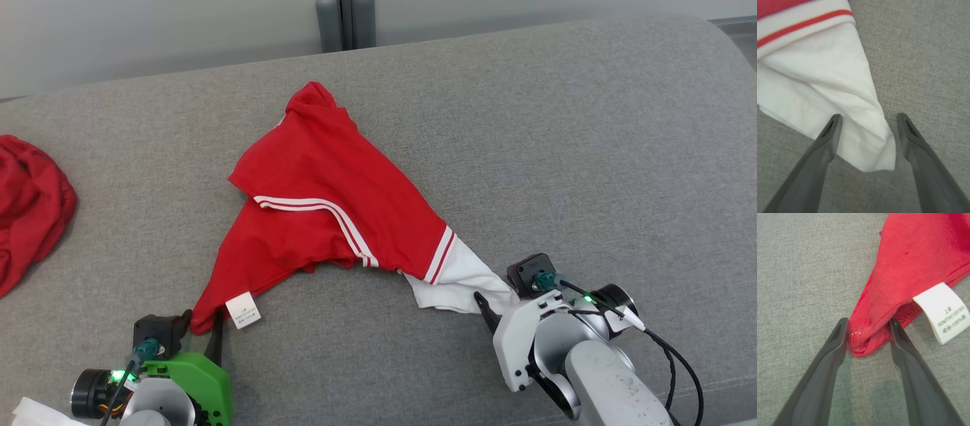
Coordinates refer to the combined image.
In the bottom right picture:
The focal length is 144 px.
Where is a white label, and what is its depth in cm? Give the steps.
Location: (943, 312)
Edge pixels: (931, 288), (958, 334)
Size in pixels = sqrt((958 - 931)^2 + (334 - 288)^2) = 53 px
Real size ≈ 3.2 cm
Depth = focal length * real size / size in pixels = 144 * 3.2 / 53 = 8.7 cm
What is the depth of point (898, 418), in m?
0.085
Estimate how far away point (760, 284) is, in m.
0.128
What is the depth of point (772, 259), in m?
0.141
